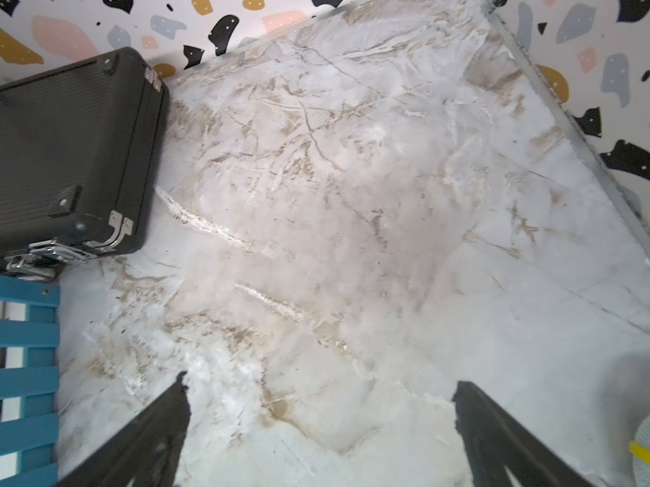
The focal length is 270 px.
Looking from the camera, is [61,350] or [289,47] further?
[289,47]

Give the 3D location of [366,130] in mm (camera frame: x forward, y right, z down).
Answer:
(264, 40, -102)

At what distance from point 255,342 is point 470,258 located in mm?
178

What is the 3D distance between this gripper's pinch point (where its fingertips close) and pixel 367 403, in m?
0.113

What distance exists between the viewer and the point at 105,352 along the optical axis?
0.806 ft

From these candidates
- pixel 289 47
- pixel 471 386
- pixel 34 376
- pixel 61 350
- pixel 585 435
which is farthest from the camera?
pixel 289 47

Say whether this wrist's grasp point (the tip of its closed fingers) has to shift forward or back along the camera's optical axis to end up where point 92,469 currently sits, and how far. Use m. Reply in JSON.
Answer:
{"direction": "back", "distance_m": 0.035}

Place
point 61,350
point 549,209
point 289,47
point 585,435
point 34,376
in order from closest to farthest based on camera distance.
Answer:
point 585,435 → point 549,209 → point 34,376 → point 61,350 → point 289,47

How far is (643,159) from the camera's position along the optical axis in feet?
0.730

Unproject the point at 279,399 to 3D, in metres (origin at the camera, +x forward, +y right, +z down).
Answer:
(0.203, -0.034, 0.108)

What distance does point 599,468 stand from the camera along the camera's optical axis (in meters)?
0.157

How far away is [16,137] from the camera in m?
0.276

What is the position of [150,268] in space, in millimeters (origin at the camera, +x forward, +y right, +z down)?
(265, -170, 23)

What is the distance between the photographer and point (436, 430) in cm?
17.8

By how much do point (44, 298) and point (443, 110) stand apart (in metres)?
0.416

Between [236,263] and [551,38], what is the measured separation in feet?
1.219

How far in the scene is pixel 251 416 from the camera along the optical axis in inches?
8.00

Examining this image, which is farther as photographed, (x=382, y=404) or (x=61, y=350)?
(x=61, y=350)

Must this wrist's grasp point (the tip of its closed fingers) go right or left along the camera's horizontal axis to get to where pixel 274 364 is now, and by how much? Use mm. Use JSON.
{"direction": "left", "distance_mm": 39}

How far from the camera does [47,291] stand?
10.51 inches

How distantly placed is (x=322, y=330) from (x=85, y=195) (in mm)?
224

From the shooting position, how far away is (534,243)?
0.201 m

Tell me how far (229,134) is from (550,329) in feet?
1.067

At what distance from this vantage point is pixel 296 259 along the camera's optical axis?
0.774 ft

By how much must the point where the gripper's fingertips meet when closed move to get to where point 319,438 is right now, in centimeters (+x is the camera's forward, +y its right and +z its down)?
(9.4, -0.4, 7.6)

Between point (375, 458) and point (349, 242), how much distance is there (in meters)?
0.142

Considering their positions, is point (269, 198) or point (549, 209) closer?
point (549, 209)
